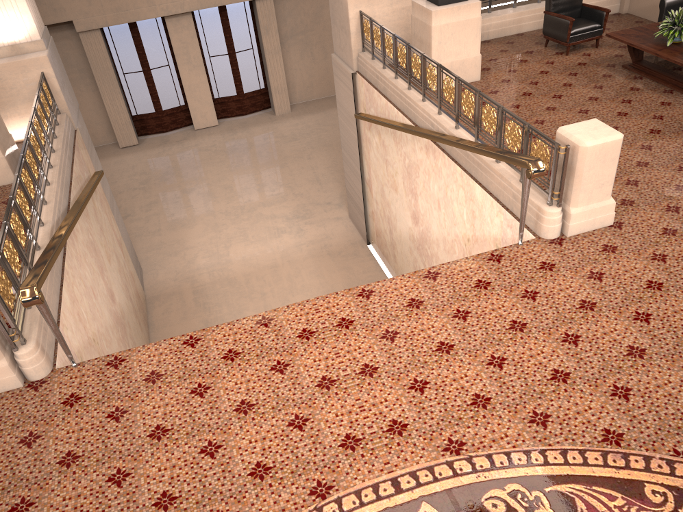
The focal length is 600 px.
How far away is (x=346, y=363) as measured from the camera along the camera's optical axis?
4155 millimetres

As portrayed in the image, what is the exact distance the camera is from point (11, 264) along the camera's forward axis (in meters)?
4.61

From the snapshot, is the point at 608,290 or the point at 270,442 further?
the point at 608,290

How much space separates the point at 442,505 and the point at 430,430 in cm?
52

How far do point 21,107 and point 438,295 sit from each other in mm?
6339

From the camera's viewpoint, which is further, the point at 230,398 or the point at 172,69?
the point at 172,69

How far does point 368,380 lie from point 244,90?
1332cm

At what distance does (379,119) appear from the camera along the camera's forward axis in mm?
8032

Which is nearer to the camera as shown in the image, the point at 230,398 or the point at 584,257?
the point at 230,398

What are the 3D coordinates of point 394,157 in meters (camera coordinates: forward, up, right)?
(8.34, 1.31, 0.72)

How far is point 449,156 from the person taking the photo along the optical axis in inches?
260

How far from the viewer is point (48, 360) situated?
4399 mm

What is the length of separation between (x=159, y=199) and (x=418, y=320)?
9.79m

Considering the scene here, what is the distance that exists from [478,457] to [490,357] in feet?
2.75

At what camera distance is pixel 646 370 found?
382 centimetres

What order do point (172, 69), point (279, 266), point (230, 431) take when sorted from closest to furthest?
point (230, 431) → point (279, 266) → point (172, 69)

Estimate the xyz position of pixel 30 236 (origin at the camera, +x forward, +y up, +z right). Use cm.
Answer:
(525, 16, -267)

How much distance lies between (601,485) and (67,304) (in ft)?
14.6

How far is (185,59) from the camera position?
15.0 metres

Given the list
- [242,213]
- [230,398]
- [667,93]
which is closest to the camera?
[230,398]

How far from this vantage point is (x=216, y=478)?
3.47m

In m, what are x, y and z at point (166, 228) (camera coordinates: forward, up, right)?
(12.01, 0.53, -3.43)

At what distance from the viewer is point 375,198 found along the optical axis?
9.80 m
